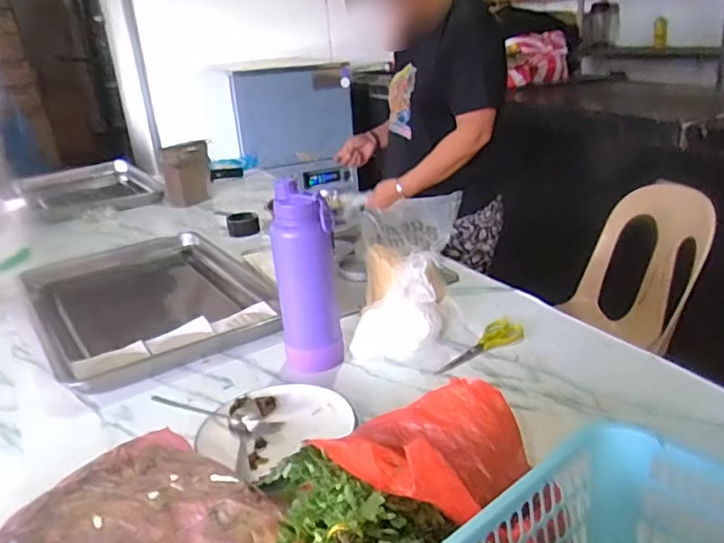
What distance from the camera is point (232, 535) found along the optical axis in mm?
563

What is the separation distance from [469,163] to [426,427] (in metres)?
0.925

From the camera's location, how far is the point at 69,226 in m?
1.869

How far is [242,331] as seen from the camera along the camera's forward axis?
1.115 meters

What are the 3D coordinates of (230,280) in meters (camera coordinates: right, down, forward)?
(-0.294, 0.020, 1.399)

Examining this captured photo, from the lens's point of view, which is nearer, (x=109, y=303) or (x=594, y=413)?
(x=594, y=413)

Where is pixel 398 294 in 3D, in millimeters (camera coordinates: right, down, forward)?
(62, 39, 1023)

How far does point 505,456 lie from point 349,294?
0.840 metres

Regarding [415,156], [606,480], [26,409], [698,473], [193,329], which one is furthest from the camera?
[415,156]

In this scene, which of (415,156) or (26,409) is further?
(415,156)

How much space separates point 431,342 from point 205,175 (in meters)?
1.300

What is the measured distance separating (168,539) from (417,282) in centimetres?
55.9

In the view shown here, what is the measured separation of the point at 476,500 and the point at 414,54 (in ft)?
3.892

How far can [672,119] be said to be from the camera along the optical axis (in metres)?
1.679

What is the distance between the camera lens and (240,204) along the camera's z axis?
2.008 meters

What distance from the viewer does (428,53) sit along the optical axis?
1428mm

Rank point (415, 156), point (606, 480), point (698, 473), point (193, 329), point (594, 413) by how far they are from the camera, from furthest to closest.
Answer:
point (415, 156) → point (193, 329) → point (594, 413) → point (606, 480) → point (698, 473)

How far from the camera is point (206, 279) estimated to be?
1.433 m

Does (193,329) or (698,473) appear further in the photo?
(193,329)

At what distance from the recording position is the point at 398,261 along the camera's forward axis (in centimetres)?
103.4

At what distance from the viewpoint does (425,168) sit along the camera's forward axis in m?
1.473

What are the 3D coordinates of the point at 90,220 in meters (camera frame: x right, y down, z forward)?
(-0.809, -0.153, 1.886)

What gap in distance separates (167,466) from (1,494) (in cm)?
31.3
